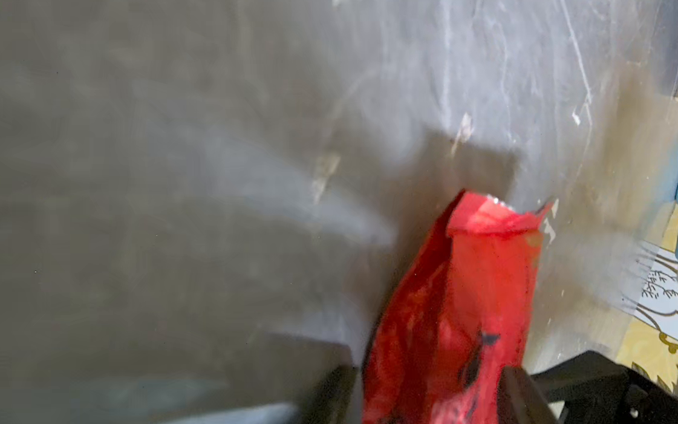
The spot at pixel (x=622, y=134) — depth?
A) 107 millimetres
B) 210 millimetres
B

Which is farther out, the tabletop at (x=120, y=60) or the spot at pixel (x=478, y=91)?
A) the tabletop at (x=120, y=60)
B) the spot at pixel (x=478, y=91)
B

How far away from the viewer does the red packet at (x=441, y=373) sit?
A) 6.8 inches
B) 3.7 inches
B

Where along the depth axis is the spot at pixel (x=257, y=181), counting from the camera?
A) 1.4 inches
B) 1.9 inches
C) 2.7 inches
C

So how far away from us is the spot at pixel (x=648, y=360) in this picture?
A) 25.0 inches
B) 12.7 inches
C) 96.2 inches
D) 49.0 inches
A

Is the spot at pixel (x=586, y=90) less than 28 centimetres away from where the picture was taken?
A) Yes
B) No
A

